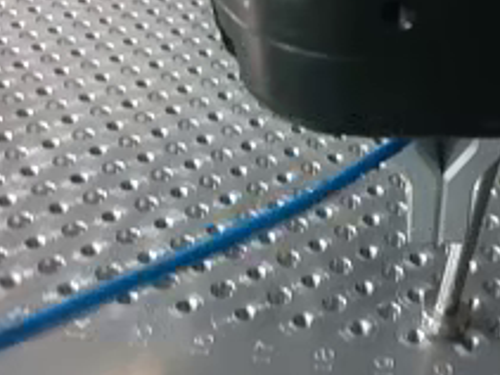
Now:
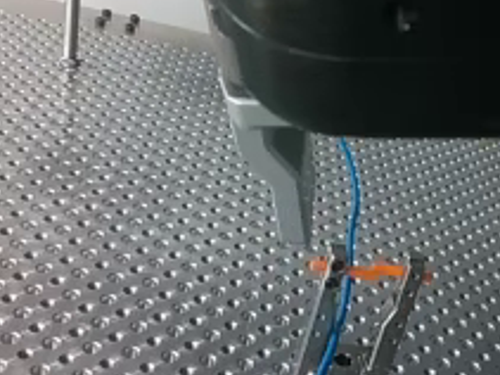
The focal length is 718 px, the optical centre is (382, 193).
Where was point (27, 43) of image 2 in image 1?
out of view
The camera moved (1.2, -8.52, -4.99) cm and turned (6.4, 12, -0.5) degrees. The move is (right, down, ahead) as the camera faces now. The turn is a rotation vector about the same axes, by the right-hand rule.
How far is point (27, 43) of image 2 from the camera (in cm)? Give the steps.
Same point in image 1: out of view, so can't triangulate
Estimated depth: about 67.4 cm
